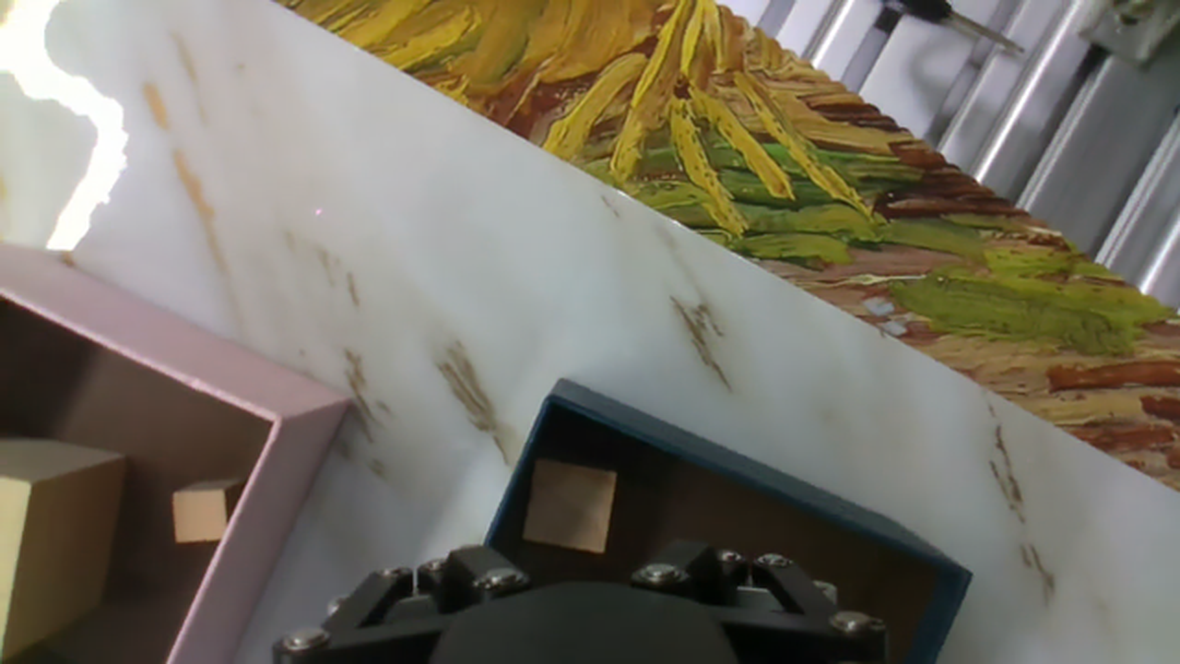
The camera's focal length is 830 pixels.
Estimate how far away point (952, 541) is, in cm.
33.5
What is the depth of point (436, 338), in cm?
33.6
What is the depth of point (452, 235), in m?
0.335
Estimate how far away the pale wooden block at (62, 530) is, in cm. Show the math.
True size: about 6.7 cm
Edge pixels: (62, 443), (62, 626)
Size in pixels = 626 - 443 = 183 px
Distance = focal length * true size / size in pixels = 830 * 6.7 / 183 = 30.4 cm
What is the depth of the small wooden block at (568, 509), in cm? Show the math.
True size: about 2.9 cm
Edge pixels: (563, 546), (576, 466)
Size in pixels = sqrt((576 - 563)^2 + (546 - 466)^2) = 81 px
Distance = focal length * true size / size in pixels = 830 * 2.9 / 81 = 29.7 cm
